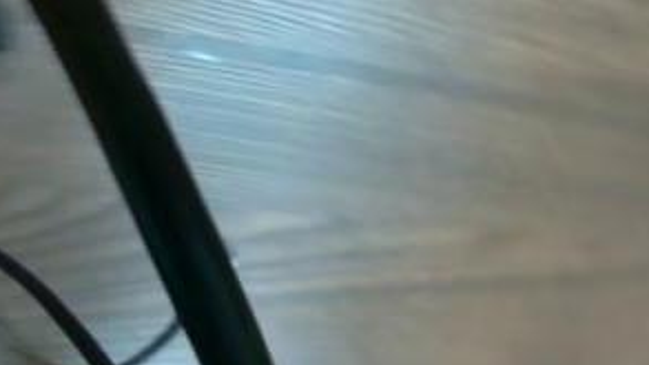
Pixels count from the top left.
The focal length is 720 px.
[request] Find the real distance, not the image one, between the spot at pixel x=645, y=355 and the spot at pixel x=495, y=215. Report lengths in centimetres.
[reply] 15.7 cm.
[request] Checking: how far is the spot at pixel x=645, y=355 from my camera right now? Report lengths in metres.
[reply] 0.496 m.
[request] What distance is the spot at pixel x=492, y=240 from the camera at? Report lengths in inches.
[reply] 17.8 in.
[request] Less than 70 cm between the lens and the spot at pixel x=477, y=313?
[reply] Yep.
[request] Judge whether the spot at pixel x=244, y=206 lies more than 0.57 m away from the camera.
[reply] Nope.
